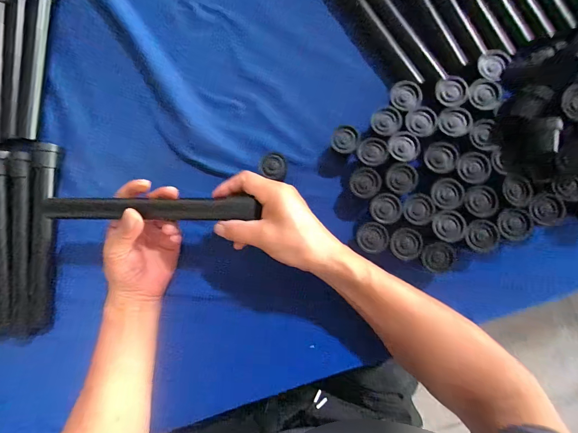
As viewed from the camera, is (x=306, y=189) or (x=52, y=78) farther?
(x=52, y=78)

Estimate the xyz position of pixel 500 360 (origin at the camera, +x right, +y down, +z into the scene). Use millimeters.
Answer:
(202, 138, 280)

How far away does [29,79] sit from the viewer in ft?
1.38

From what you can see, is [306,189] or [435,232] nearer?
[435,232]

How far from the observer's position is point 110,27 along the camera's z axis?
16.28 inches

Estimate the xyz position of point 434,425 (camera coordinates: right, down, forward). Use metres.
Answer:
(0.244, 0.352, 0.492)

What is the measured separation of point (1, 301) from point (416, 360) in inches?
20.95

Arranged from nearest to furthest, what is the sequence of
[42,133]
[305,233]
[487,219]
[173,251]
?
[305,233] < [487,219] < [173,251] < [42,133]

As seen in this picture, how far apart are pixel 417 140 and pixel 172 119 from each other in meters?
0.32

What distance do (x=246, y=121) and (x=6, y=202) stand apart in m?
0.35

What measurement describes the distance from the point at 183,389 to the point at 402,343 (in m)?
0.28

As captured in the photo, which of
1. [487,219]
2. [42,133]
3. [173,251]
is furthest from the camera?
[42,133]

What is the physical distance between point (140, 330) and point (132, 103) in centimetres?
30.6

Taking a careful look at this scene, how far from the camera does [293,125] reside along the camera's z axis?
39.8 cm

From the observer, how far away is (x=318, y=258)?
28.7cm

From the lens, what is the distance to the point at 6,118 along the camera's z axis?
42.3cm

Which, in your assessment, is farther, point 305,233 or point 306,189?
point 306,189

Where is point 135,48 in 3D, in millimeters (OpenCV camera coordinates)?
(-216, -236, 411)

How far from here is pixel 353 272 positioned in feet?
0.95

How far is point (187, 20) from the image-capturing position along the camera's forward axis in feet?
1.37

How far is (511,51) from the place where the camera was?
0.33 meters

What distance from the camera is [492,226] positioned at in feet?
1.05

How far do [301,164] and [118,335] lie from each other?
0.981 feet
